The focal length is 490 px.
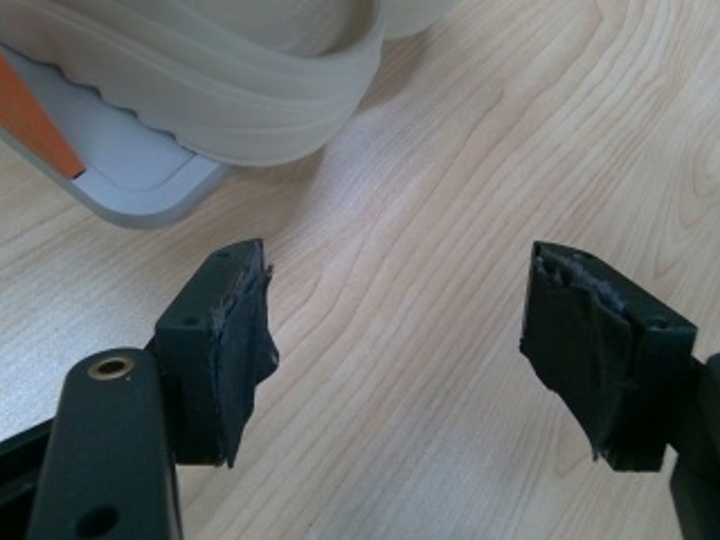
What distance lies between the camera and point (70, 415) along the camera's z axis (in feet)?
0.197

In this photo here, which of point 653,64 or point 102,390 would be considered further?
point 653,64

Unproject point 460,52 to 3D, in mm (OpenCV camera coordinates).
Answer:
(56, -121, 273)

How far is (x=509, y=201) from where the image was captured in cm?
24.8

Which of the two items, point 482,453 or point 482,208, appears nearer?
point 482,453

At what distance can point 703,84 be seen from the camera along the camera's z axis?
348 millimetres

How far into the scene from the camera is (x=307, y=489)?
6.69 inches

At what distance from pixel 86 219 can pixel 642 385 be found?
0.178m

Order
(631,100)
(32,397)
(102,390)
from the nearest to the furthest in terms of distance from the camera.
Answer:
(102,390), (32,397), (631,100)

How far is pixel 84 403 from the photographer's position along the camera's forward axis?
0.062m

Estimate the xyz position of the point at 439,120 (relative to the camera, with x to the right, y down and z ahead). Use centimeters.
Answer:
(4.1, -7.7, 25.1)

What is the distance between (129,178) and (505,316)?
0.546ft

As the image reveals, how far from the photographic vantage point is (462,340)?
0.211 m

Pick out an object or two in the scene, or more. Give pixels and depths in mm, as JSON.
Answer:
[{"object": "beige slipper", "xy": [244, 68], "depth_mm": 147}]

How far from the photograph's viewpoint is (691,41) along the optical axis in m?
0.363

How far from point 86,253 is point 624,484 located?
23.9 centimetres

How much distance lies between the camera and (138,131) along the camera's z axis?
183 millimetres

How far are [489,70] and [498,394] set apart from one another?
0.588 feet
